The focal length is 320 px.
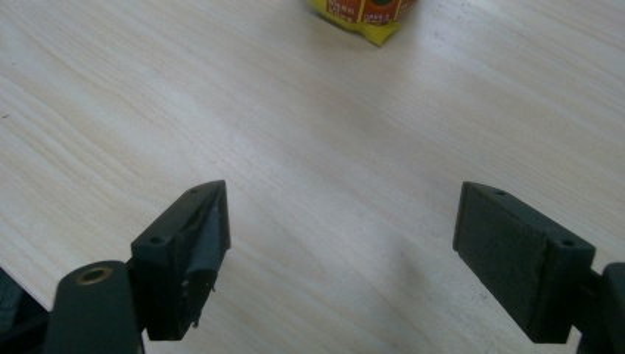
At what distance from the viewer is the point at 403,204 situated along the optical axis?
13.2 cm

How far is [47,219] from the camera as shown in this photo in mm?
122

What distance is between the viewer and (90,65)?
0.502 feet

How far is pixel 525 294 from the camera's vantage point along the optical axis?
0.233 ft

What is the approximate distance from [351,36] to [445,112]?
64 mm

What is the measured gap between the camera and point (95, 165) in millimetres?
132

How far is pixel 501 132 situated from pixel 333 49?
0.091 metres

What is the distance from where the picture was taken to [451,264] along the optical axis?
0.403 feet

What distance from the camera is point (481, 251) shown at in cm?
8.6

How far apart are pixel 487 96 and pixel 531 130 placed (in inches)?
1.01

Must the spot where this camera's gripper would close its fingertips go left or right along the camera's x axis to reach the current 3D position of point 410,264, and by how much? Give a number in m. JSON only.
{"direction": "right", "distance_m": 0.029}

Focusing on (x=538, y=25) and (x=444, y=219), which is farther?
(x=538, y=25)

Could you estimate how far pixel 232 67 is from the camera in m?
0.157

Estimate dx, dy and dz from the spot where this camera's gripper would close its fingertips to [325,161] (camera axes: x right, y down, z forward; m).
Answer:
(-0.003, -0.013, 0.026)

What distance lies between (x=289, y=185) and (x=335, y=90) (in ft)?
0.176

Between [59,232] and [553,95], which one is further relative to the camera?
[553,95]

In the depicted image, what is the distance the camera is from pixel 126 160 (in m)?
0.134

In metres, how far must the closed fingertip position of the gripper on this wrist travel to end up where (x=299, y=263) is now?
0.030

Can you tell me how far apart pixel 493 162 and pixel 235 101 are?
120 mm

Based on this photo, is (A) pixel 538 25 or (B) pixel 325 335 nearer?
(B) pixel 325 335

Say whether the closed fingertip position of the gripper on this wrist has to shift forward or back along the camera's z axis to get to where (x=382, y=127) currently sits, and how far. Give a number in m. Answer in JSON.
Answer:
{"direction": "forward", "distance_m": 0.035}

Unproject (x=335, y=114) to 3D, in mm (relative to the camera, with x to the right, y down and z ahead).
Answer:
(11, -29, 149)

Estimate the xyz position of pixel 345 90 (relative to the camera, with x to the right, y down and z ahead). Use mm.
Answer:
(16, -42, 155)

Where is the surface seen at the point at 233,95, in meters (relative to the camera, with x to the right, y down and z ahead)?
(-0.037, -0.038, 0.150)

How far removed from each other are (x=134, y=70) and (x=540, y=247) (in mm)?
172
